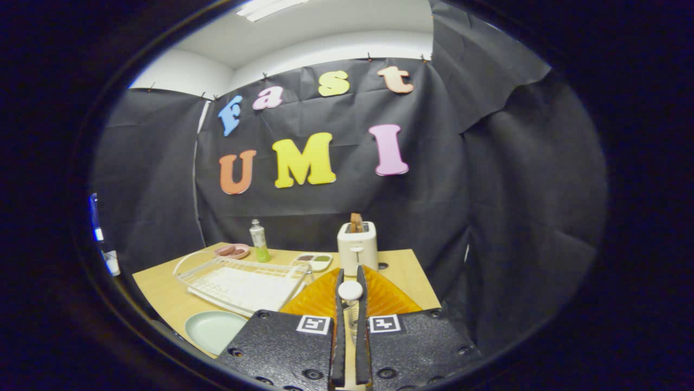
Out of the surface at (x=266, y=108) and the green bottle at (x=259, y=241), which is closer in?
The green bottle at (x=259, y=241)

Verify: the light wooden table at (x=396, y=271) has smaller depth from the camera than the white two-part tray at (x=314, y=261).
Yes

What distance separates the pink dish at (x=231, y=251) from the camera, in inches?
28.4 inches

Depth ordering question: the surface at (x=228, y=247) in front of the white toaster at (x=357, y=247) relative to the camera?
No

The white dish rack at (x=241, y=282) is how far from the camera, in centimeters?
42.2 centimeters

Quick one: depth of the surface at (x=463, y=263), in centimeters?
80.0 centimeters

